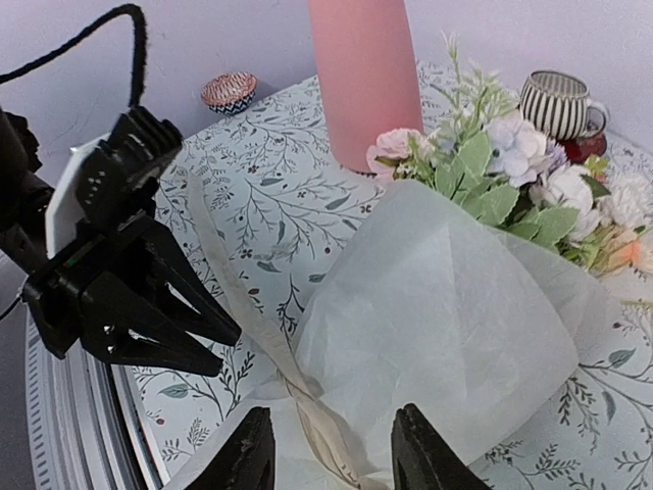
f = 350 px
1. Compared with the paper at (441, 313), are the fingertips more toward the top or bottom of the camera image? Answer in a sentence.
The fingertips are closer to the bottom edge than the paper at (441, 313).
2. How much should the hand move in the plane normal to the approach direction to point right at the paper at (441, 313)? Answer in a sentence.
Aligning the claw with the paper at (441, 313) in the tool frame takes 0.065 metres right and 0.032 metres down.
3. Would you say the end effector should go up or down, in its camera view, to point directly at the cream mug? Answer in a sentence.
Move up in the image.
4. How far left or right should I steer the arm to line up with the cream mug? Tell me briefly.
About 0.282 metres right.
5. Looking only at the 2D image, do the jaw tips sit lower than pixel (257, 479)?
No.
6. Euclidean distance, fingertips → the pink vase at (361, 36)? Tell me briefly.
About 0.322 metres.
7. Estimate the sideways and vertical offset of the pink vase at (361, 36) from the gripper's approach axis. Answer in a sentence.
It's 0.032 metres right and 0.142 metres up in the gripper's frame.
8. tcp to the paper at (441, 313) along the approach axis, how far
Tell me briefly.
0.094 metres forward.
